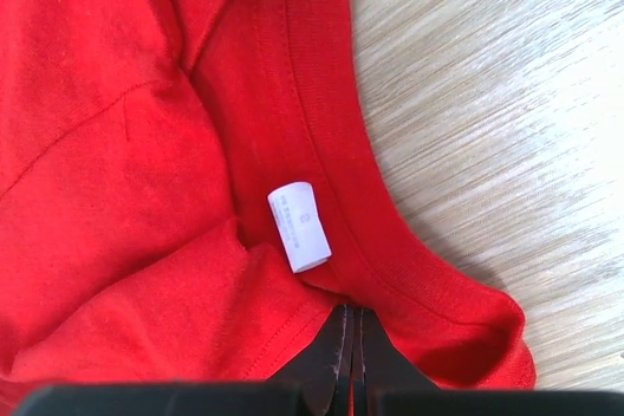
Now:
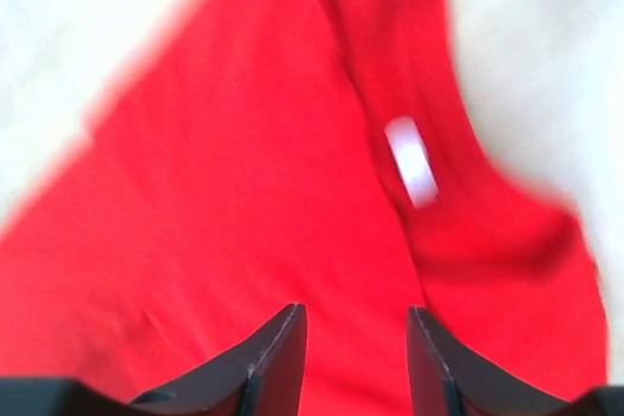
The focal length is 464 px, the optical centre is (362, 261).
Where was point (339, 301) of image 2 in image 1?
hidden
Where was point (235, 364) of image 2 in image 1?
on the gripper
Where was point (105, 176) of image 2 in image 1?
out of view
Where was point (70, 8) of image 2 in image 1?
out of view
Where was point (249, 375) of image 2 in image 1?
on the gripper
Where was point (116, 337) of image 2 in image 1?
out of view
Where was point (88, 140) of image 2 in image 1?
out of view
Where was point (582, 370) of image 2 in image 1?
out of view
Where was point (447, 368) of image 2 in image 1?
on the gripper
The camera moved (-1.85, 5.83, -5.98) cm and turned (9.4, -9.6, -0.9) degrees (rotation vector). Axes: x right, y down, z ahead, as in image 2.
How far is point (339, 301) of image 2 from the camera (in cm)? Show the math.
In image 1: hidden, so can't triangulate
Depth ~ 25.1 cm
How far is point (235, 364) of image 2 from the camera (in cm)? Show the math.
In image 1: it moves with the camera, so can't triangulate
Depth ~ 9.4 cm
